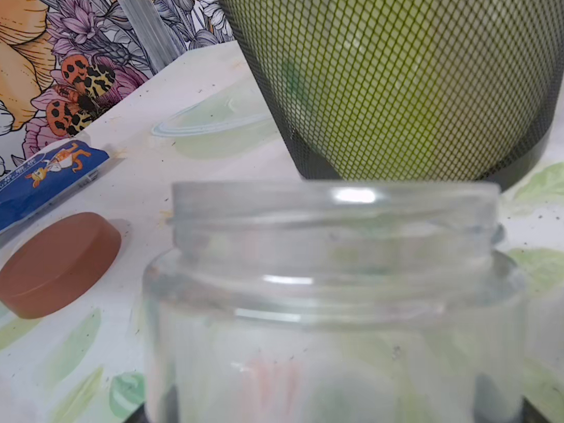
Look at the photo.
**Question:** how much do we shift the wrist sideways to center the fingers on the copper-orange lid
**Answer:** Left: 190 millimetres

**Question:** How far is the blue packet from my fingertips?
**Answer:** ~398 millimetres

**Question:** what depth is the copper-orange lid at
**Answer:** ~239 millimetres

